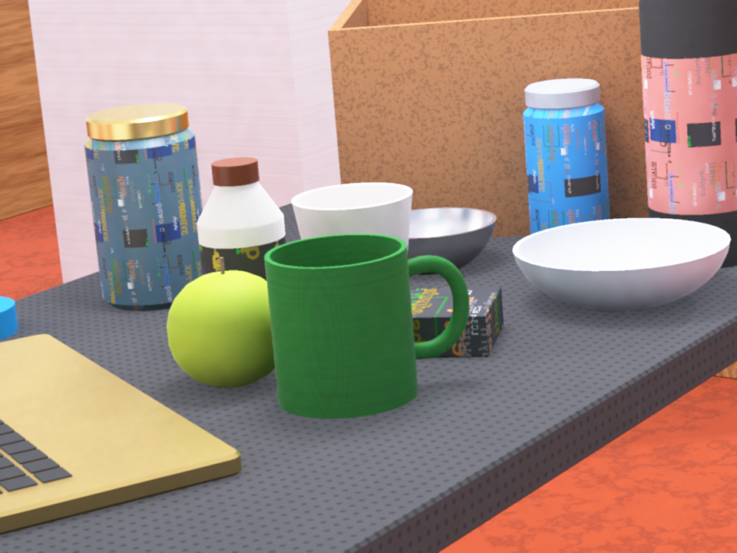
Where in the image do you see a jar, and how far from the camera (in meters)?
(144, 203), 1.376 meters

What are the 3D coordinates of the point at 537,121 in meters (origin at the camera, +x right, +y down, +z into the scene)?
(0.125, -0.114, 1.452)

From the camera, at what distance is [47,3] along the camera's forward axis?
10.208 ft

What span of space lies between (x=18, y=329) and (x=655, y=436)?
5.524ft

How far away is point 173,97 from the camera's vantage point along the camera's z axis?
3005mm

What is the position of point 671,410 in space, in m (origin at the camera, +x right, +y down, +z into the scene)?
(0.466, 0.206, 3.022)

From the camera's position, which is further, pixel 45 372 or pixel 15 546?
pixel 45 372

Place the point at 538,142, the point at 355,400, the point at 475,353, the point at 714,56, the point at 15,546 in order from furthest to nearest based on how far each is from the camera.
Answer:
the point at 538,142 > the point at 714,56 > the point at 475,353 > the point at 355,400 > the point at 15,546

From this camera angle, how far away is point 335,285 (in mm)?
1108

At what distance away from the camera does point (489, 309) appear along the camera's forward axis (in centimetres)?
123.0

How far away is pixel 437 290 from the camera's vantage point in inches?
50.45

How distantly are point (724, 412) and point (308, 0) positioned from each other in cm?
88.6

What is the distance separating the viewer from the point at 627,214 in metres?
1.521

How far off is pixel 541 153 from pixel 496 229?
98 millimetres

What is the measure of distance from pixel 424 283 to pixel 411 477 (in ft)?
1.324

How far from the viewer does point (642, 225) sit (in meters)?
1.380

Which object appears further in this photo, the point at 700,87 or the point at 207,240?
the point at 700,87

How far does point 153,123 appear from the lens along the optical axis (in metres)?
1.368

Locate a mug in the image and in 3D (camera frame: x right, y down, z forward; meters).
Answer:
(351, 323), at (-0.010, 0.027, 1.114)
